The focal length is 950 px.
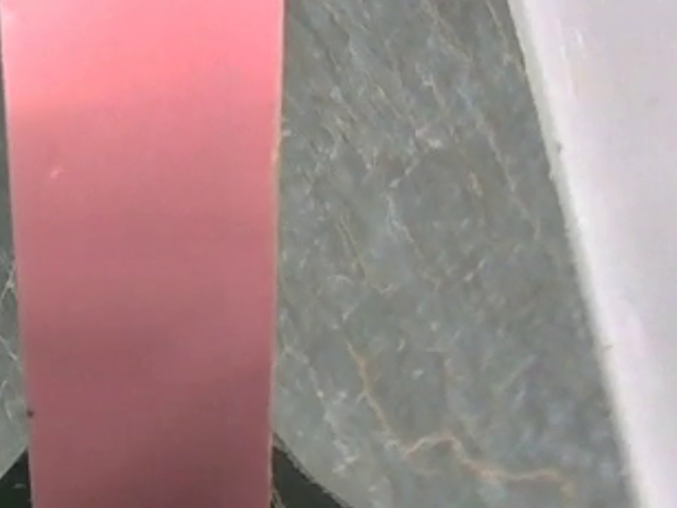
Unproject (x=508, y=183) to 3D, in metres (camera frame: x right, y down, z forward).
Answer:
(0.093, -0.039, 0.571)

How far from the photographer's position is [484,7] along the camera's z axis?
1.805 ft

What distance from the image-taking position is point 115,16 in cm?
7.3

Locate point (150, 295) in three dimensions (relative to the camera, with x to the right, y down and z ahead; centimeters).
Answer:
(-1.6, 0.3, 7.7)

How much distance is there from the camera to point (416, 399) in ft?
1.74

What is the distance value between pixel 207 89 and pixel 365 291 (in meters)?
0.43

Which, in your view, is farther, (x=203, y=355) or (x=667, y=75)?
(x=667, y=75)

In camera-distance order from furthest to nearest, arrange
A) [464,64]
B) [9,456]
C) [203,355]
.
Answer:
1. [464,64]
2. [9,456]
3. [203,355]

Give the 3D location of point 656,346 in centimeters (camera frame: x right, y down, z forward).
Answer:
(19.5, 6.0, 63.9)

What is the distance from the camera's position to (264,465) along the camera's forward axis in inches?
3.22

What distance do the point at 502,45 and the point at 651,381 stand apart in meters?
0.24

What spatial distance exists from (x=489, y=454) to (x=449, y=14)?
249 millimetres

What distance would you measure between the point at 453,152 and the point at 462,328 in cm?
9.8

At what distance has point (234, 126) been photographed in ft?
0.25

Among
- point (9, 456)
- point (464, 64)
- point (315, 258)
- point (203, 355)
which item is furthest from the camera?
point (464, 64)

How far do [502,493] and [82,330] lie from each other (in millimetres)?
537

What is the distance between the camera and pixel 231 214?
3.03 inches

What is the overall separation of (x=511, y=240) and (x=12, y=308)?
307 mm

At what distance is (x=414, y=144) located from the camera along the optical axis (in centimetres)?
51.8

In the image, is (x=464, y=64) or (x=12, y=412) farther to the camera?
(x=464, y=64)

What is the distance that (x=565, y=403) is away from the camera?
61.8 centimetres

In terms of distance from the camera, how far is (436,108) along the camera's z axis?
52.8cm

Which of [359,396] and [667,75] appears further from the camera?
[667,75]
